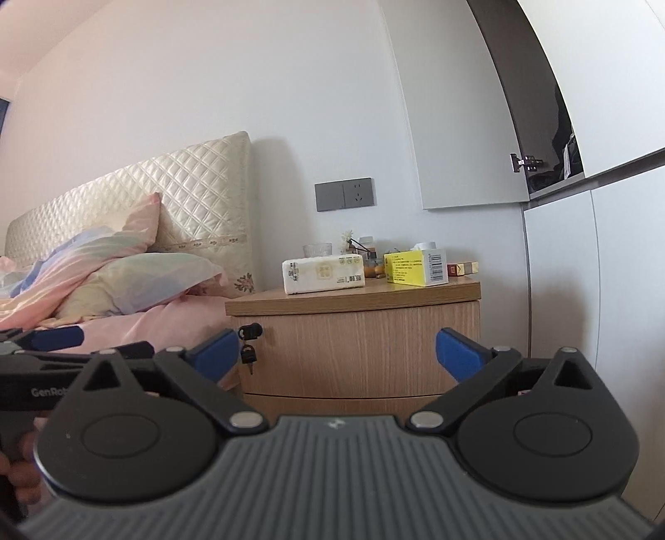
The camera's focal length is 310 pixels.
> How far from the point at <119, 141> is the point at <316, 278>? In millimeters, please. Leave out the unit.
1200
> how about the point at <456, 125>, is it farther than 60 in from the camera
no
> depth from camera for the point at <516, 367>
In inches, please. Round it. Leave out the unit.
3
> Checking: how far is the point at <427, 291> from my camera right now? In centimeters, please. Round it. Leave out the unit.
42
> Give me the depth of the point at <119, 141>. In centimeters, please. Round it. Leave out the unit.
104
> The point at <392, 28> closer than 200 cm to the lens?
yes
